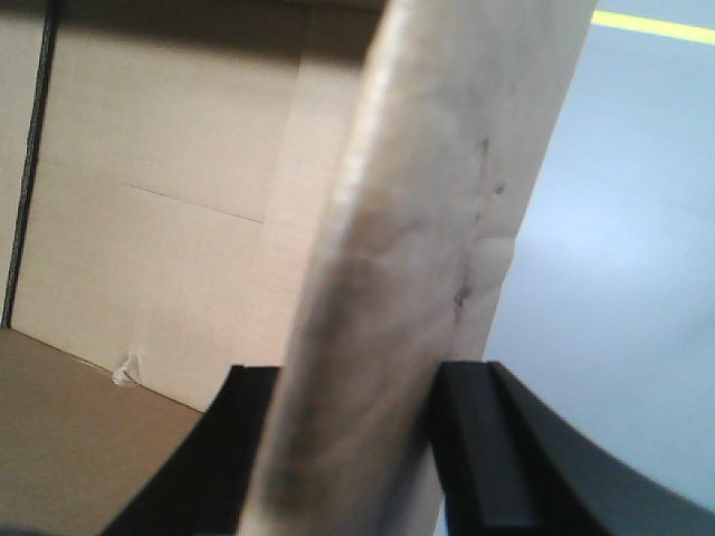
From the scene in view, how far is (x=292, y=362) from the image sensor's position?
74 millimetres

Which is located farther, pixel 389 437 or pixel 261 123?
pixel 261 123

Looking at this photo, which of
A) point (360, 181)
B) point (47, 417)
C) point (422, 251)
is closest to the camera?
point (360, 181)

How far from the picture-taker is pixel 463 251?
0.127m

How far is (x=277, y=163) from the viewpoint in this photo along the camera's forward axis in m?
0.331

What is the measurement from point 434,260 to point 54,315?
0.369 metres

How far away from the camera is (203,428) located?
0.298 feet

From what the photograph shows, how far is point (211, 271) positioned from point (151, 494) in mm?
280

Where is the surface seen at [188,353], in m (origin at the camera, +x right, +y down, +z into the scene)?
(-0.106, 0.066, 0.350)

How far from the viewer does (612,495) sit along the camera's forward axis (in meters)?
0.067

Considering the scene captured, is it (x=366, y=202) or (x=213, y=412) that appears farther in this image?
(x=213, y=412)

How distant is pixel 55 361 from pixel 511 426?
367 mm

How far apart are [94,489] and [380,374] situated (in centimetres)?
23.9

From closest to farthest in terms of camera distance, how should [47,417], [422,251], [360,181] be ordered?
1. [360,181]
2. [422,251]
3. [47,417]

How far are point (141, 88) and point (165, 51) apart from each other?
29 millimetres

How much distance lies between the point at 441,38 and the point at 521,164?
9.4 cm

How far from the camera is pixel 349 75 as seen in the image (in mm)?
305

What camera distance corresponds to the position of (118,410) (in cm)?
33.3

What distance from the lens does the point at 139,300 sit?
367 millimetres

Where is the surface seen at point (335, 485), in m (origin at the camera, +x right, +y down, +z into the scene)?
(-0.003, 0.034, 0.081)

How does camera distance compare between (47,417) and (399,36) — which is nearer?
(399,36)

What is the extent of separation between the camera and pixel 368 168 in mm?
74

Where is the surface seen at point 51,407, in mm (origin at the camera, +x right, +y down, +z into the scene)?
(-176, 92, 324)
